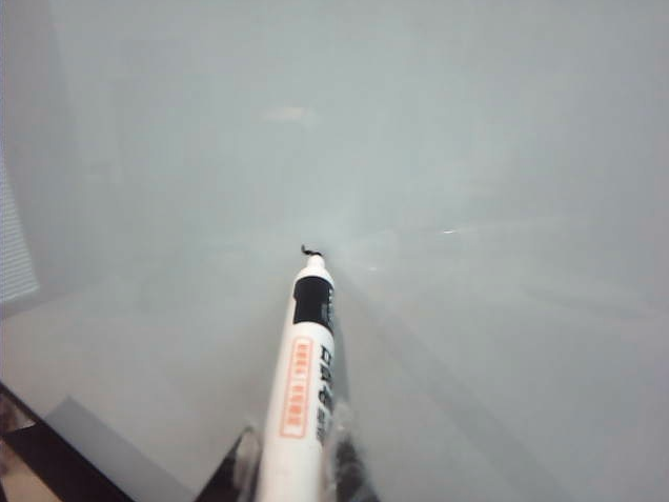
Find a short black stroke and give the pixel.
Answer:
(310, 252)

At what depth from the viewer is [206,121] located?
20.9 centimetres

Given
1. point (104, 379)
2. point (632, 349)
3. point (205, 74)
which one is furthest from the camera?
point (104, 379)

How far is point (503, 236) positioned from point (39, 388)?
0.486 metres

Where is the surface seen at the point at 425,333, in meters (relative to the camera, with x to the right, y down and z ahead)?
(0.033, 0.030, 0.172)

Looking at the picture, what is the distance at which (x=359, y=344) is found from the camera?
193mm

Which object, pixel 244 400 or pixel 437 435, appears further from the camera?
pixel 244 400

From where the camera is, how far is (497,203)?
0.142 meters

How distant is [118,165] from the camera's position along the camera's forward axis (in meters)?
0.263

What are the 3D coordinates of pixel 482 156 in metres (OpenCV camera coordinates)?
(0.044, -0.028, 0.142)

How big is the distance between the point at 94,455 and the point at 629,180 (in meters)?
0.466

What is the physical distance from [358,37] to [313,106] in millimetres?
29

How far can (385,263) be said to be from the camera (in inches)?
6.84

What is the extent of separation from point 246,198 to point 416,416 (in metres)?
0.114

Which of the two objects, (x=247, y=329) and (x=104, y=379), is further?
(x=104, y=379)

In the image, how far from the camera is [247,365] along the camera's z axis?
0.810 ft

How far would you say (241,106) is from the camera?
194 mm

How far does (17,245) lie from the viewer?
0.392 metres

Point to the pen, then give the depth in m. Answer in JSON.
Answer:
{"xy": [298, 388], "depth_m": 0.103}
